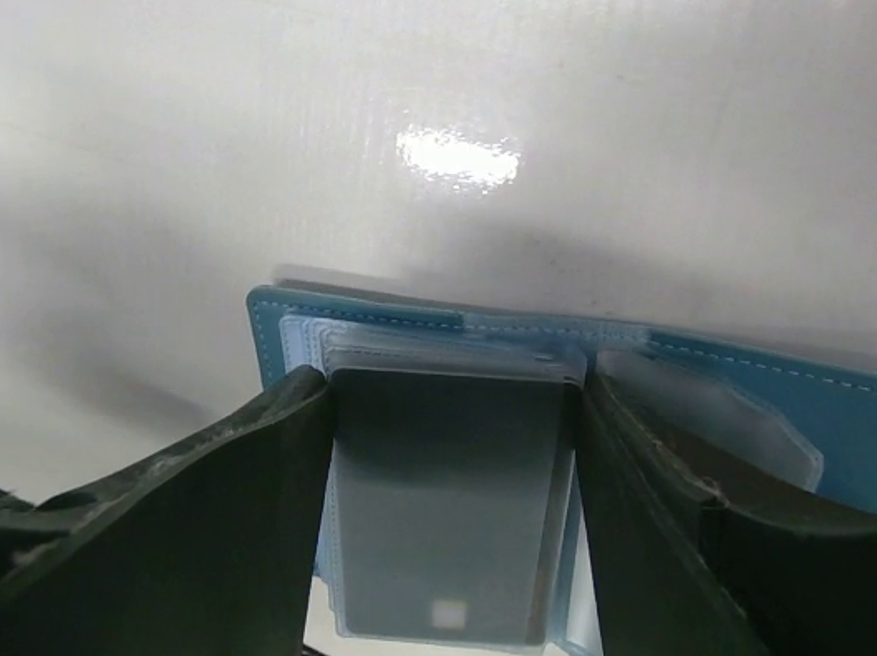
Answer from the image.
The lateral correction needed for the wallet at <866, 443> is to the right.
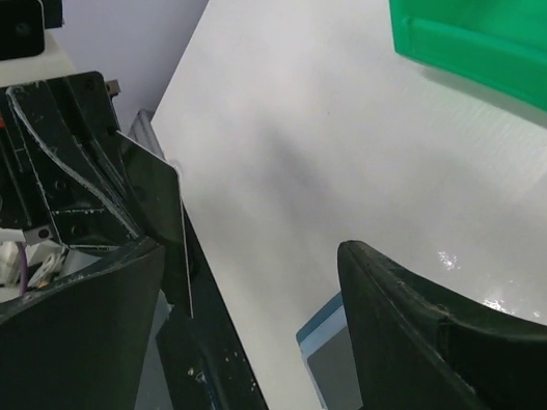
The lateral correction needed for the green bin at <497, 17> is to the right.
